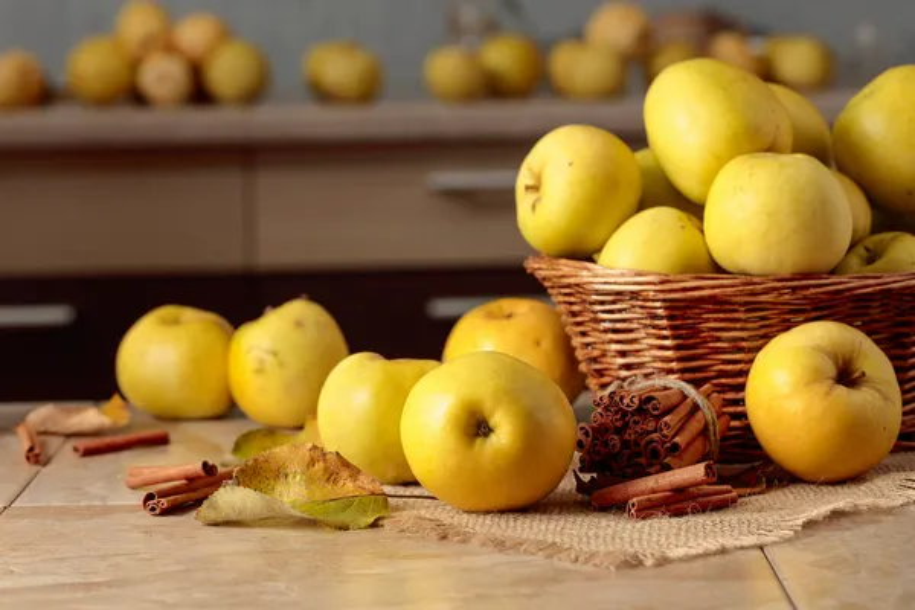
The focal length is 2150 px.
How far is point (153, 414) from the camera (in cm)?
127.4
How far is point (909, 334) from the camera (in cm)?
111.8
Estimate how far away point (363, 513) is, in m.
0.99
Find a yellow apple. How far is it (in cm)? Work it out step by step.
Pixel: (488, 433)
Edge pixels: (401, 418), (574, 447)
Size in the image = √((574 - 401)² + (447 - 418)²) = 175 px
Actual size ≈ 8.1 cm
Depth = focal length × actual size / size in the image = 2150 × 8.1 / 175 = 99.5 cm
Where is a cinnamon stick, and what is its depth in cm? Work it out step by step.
Pixel: (654, 485)
Edge pixels: (592, 500), (714, 470)
Size in the image = √((714 - 592)² + (500 - 470)²) = 126 px
Actual size ≈ 5.9 cm
Depth = focal length × actual size / size in the image = 2150 × 5.9 / 126 = 100.7 cm
